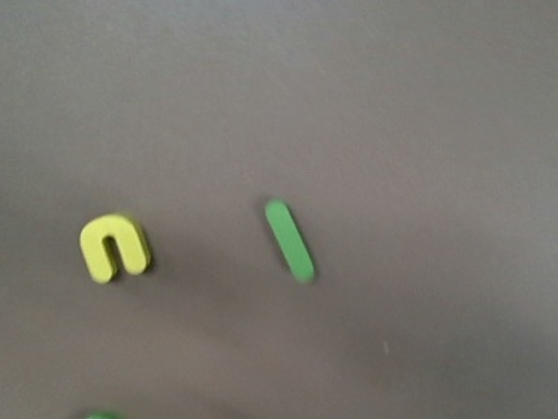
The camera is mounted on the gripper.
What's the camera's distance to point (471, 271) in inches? ~8.9 in
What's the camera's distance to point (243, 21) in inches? ~8.6 in
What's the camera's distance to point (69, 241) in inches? ~9.2 in
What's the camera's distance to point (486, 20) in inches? ~8.4 in
